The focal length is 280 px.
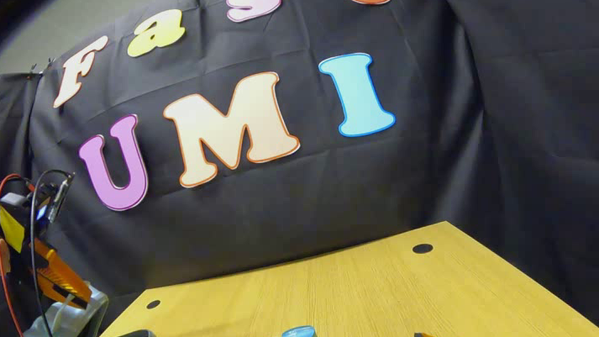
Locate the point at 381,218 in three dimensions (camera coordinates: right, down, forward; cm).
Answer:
(25.8, 17.2, 80.4)

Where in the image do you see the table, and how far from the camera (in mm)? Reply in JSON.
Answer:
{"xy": [395, 294], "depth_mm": 476}

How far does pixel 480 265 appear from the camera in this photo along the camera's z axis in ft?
1.562

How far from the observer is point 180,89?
2.677 ft

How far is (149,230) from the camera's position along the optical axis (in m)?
0.795

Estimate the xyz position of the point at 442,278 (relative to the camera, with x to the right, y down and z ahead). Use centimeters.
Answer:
(30.8, 26.0, 47.8)

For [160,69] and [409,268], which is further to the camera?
[160,69]

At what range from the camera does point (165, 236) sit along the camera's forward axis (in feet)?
2.615

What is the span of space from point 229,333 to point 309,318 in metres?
0.187

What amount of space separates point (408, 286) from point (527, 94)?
0.793 m

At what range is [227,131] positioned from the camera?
80.0 cm

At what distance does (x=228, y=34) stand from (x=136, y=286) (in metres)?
1.103

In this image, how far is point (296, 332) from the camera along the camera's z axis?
0.823ft

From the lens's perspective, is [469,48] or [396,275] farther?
[469,48]

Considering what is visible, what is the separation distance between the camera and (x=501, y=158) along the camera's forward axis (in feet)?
2.643

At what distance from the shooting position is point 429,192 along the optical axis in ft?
2.699

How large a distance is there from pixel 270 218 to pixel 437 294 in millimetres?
527

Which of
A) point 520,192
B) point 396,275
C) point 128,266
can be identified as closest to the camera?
point 396,275

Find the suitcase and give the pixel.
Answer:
(58, 335)
